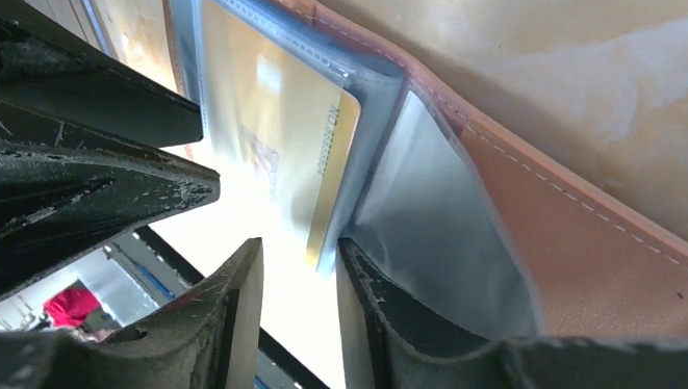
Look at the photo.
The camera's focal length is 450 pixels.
Estimate the camera's range to the surface at (294, 61). Roughly is fine.
=> 107 mm
Estimate the camera's range to the surface at (458, 6). Roughly is fine.
=> 85 mm
Estimate the camera's range to the surface at (687, 91). Roughly is fine.
=> 70 mm
Estimate the camera's range to the surface at (524, 171). Roughly is fine.
=> 95 mm
